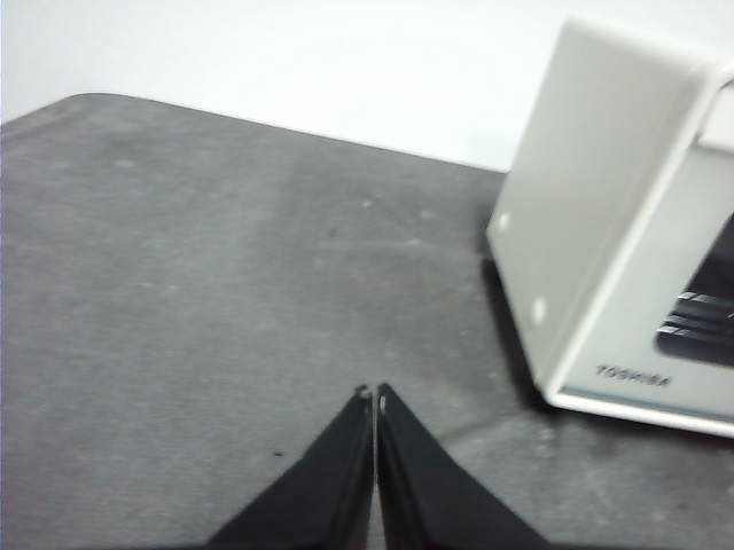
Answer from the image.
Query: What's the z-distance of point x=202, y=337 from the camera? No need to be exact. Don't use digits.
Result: Thirty-one centimetres
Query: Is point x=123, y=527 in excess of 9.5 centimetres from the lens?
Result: Yes
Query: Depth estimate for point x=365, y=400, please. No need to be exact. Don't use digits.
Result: Twelve centimetres
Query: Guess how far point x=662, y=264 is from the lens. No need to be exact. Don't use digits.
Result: Twenty-three centimetres
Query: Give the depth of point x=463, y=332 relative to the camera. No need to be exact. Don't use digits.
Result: Thirty-seven centimetres
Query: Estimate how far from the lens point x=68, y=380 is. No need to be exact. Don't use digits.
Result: Twenty-six centimetres
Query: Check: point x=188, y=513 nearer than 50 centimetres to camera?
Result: Yes
